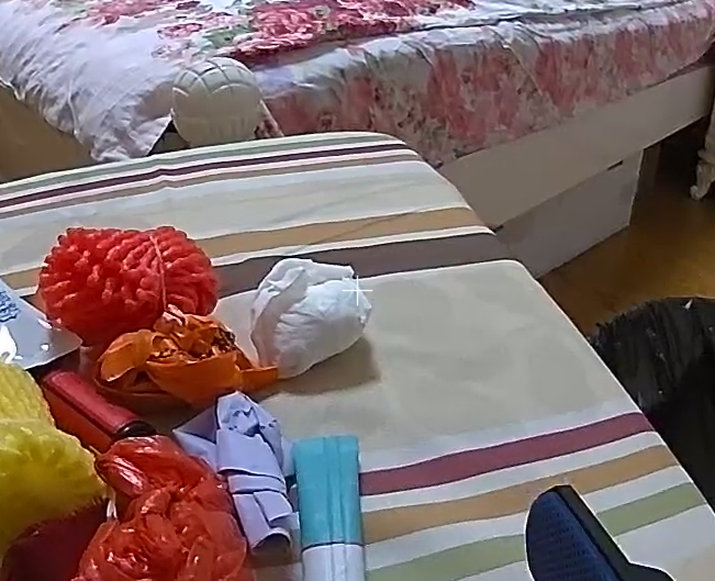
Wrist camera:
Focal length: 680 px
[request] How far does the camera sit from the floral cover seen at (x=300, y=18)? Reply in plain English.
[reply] From the lens, the floral cover seen at (x=300, y=18) is about 81.0 centimeters away.
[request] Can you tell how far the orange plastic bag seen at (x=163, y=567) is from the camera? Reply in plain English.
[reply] The camera sees the orange plastic bag seen at (x=163, y=567) at a depth of 15.9 centimeters.
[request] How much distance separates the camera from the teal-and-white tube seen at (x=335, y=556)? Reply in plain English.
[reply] From the viewpoint of this photo, the teal-and-white tube seen at (x=335, y=556) is 19.8 centimeters away.
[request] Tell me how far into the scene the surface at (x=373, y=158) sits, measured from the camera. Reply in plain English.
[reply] From the lens, the surface at (x=373, y=158) is about 47.5 centimeters away.
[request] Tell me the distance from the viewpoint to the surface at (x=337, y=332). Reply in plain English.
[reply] The distance between the lens and the surface at (x=337, y=332) is 27.1 centimeters.
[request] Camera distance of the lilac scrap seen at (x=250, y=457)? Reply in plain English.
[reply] From the viewpoint of this photo, the lilac scrap seen at (x=250, y=457) is 21.7 centimeters away.
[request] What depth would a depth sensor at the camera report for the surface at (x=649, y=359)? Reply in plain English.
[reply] The z-distance from the camera to the surface at (x=649, y=359) is 44.1 centimeters.
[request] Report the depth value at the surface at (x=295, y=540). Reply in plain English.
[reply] The camera depth at the surface at (x=295, y=540) is 21.3 centimeters.
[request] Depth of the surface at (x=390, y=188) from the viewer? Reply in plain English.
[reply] The distance from the camera to the surface at (x=390, y=188) is 43.3 centimeters.
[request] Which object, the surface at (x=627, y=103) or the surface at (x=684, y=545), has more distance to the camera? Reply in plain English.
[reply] From the camera's viewpoint, the farther of the surface at (x=627, y=103) and the surface at (x=684, y=545) is the surface at (x=627, y=103).
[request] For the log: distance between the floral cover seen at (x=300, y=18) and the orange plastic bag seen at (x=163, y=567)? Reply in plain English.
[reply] In the real scene, the floral cover seen at (x=300, y=18) and the orange plastic bag seen at (x=163, y=567) are separated by 77.4 centimeters, point to point.
